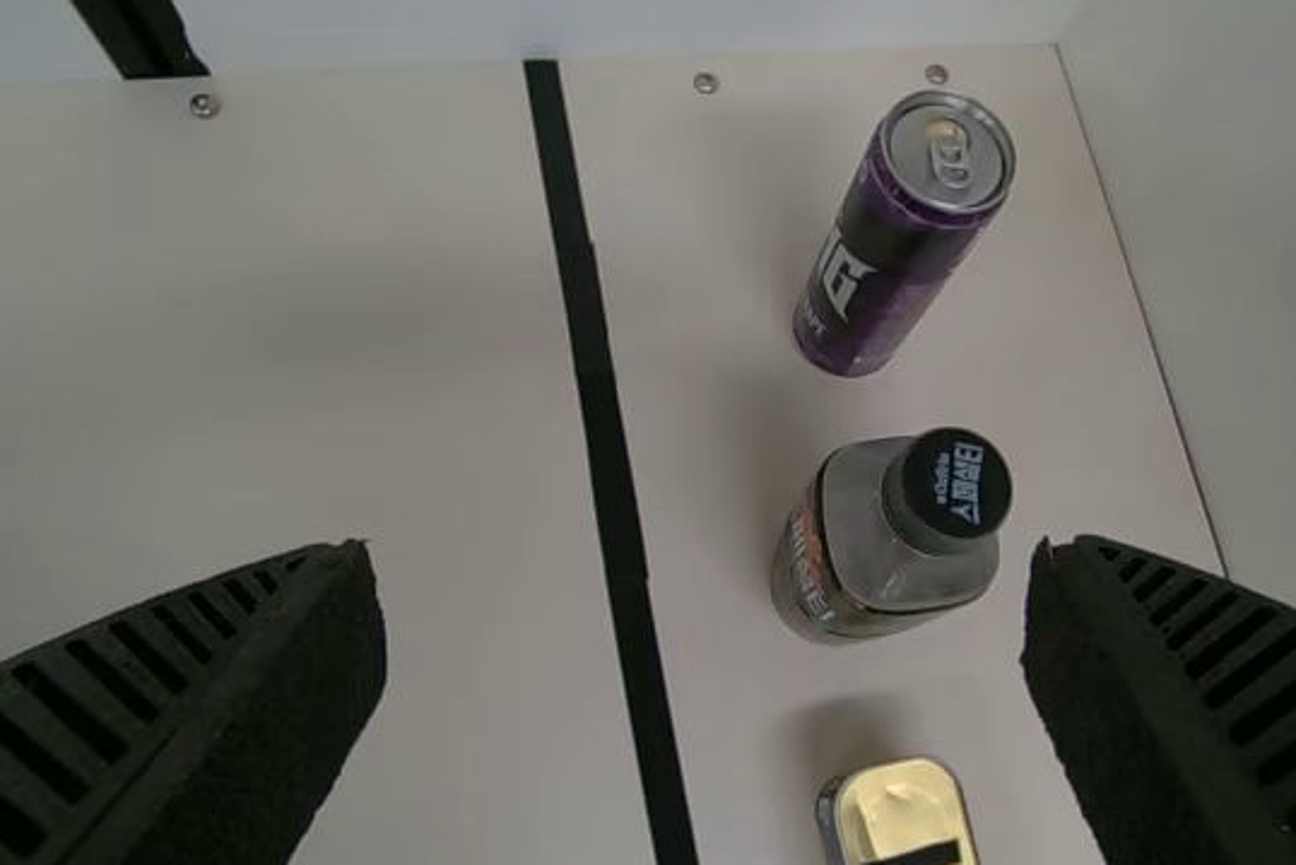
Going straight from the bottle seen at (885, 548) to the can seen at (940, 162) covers 15.0 centimetres.
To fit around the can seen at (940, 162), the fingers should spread 5.3 centimetres.
